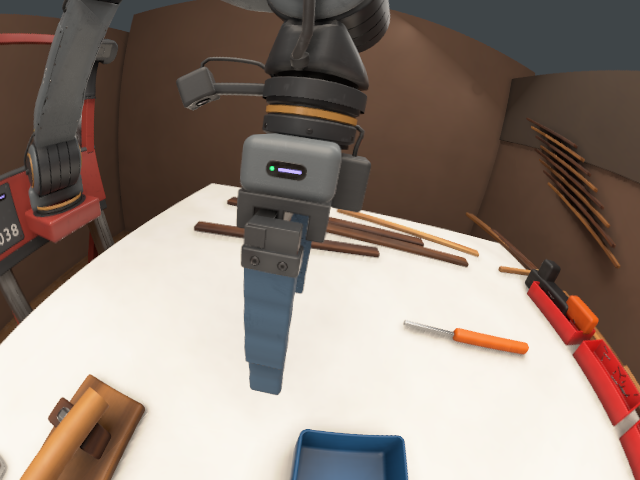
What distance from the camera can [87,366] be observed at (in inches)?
7.90

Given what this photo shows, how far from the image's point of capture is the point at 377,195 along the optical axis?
1559 millimetres

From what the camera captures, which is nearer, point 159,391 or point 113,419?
point 113,419

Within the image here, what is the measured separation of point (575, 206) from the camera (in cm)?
69.7

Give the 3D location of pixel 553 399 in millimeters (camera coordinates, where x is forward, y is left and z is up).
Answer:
(248, -405, -277)

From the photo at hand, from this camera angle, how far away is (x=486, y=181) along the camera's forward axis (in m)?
1.436

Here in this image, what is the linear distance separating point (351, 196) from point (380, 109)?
55.52 inches

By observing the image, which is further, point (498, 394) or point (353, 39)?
point (498, 394)

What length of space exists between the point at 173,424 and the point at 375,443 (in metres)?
0.209

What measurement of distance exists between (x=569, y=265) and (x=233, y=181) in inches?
74.84

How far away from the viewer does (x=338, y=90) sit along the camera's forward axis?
0.412 feet

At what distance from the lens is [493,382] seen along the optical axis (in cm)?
29.7

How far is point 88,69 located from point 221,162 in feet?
4.333

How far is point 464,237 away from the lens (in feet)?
2.877

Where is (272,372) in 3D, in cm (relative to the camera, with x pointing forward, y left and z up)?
(15.6, 3.2, -9.0)

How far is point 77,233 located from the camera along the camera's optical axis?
1272 mm

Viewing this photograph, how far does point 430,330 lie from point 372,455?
240 mm

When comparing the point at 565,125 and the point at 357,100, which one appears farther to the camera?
the point at 565,125

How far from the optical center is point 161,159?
154.4cm

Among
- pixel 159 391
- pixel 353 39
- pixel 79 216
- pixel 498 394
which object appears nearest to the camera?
pixel 353 39

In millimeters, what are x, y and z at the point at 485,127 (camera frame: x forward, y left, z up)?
(1285, -1053, 716)

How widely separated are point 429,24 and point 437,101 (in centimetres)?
51.0

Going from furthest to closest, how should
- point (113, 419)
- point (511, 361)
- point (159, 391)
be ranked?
point (511, 361) → point (159, 391) → point (113, 419)
